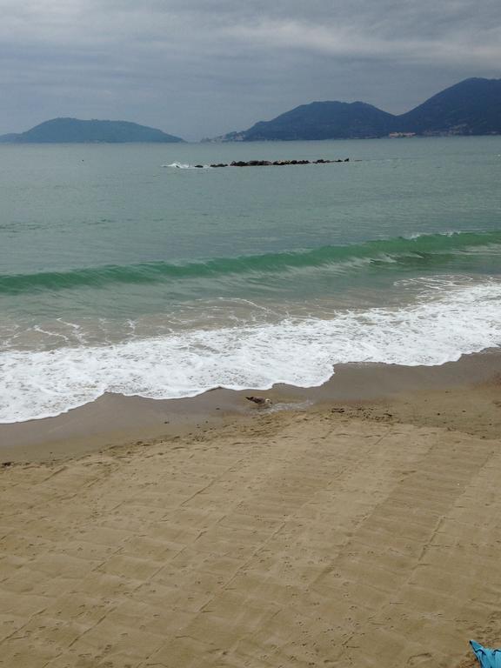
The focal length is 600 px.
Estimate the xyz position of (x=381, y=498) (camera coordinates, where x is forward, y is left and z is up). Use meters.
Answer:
(7.67, -1.67, -2.10)

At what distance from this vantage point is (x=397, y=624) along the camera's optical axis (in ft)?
18.6

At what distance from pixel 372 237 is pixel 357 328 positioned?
1546 centimetres

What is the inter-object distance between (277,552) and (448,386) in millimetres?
6811

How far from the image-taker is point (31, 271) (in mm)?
22016

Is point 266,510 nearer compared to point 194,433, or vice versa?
point 266,510

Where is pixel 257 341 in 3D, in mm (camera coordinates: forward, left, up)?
(14406, -177, -177)

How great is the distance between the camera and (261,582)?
6184 millimetres

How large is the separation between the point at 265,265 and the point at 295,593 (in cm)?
1820

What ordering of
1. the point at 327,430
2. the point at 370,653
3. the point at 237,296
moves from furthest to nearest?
the point at 237,296 → the point at 327,430 → the point at 370,653

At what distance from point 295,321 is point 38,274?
9.94 metres

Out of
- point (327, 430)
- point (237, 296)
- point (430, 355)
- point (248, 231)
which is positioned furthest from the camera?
point (248, 231)

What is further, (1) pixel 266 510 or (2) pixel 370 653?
(1) pixel 266 510

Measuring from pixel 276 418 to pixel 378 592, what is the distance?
4.79 metres

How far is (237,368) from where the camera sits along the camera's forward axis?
41.9ft

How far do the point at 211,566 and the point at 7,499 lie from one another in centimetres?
324

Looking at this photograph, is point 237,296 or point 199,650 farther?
point 237,296

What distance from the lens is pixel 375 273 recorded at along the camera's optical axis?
74.6 feet

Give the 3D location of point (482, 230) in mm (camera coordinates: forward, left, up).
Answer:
(32312, -12467, 5590)

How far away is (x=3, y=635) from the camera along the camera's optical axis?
5594mm

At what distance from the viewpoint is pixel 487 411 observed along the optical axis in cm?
1098

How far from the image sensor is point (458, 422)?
10.5 m

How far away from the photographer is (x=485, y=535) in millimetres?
6918
